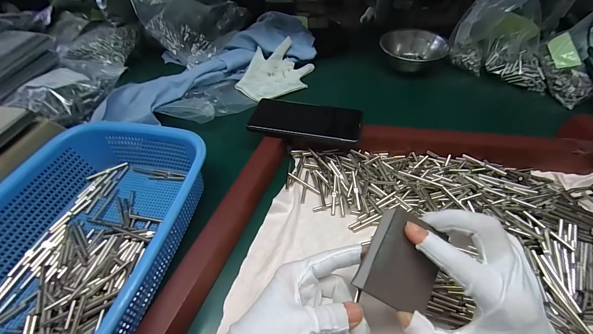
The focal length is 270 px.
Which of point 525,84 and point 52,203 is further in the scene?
point 525,84

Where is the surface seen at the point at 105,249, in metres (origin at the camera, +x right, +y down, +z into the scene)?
(-0.215, 0.093, 0.300)

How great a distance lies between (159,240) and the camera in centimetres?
24.1

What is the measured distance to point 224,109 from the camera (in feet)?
1.549

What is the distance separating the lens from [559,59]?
17.91 inches

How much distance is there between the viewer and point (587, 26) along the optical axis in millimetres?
445

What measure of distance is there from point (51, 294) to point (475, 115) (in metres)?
0.723

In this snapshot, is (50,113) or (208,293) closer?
(208,293)

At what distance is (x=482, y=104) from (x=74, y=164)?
2.311 ft

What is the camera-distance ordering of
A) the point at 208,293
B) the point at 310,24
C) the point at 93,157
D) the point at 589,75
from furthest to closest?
the point at 310,24
the point at 589,75
the point at 93,157
the point at 208,293

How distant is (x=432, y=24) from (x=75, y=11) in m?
0.874

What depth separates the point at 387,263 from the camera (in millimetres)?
199

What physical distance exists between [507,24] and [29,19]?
983 millimetres

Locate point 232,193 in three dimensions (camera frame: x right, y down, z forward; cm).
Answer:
(-7.6, 3.1, 31.4)

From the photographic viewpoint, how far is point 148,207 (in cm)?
35.4

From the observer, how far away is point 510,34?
485 millimetres

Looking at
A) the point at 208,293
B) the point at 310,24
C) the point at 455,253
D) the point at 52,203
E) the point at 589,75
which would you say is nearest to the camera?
the point at 455,253

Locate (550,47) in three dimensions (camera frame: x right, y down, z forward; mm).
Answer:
(449, -211, 470)

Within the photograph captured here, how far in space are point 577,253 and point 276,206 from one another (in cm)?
32.4

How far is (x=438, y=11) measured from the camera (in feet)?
2.201

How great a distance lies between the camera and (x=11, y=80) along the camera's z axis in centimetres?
43.9

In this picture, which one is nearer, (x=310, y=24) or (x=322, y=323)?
(x=322, y=323)

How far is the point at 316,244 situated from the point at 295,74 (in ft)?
1.174
